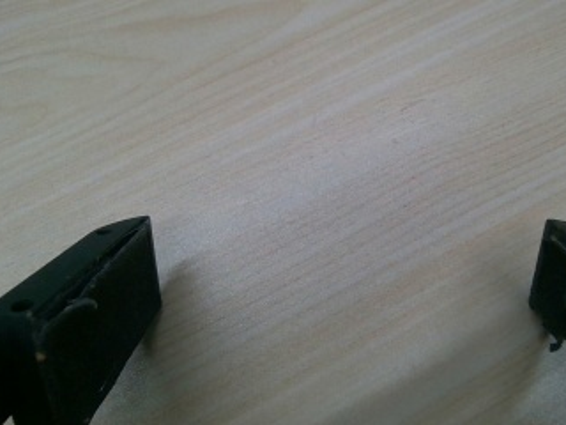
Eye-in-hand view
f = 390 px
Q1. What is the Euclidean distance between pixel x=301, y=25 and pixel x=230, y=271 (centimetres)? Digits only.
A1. 9.2

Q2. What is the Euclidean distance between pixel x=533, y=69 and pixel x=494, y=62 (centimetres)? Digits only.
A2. 1.3

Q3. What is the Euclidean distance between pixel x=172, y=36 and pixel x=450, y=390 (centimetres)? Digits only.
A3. 14.0

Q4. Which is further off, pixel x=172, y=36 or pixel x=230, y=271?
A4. pixel x=172, y=36

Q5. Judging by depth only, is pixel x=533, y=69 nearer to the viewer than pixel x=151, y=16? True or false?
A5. true

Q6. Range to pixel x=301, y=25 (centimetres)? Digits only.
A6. 13.7

